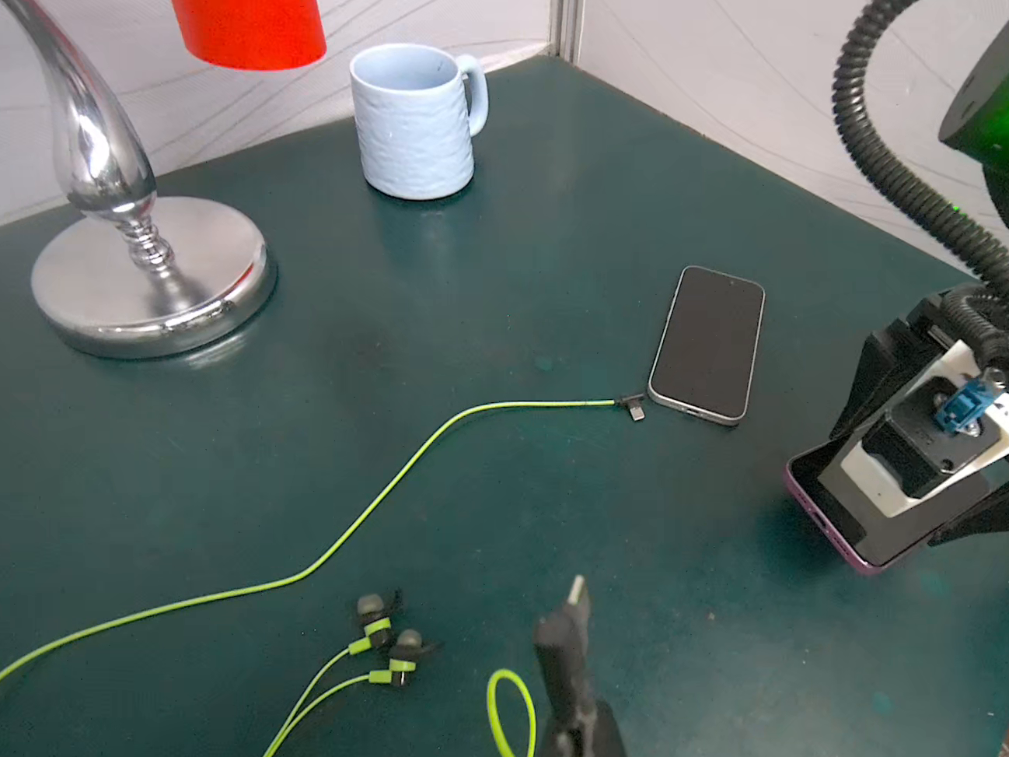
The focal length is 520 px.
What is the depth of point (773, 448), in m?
0.358
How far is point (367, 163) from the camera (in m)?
0.471
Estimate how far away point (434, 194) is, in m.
0.470
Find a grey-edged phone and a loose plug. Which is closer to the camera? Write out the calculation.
Grey-edged phone: at (709, 344), depth: about 40.7 cm
Loose plug: at (633, 408), depth: about 36.3 cm
Compare the depths: 36.3 < 40.7
Answer: loose plug
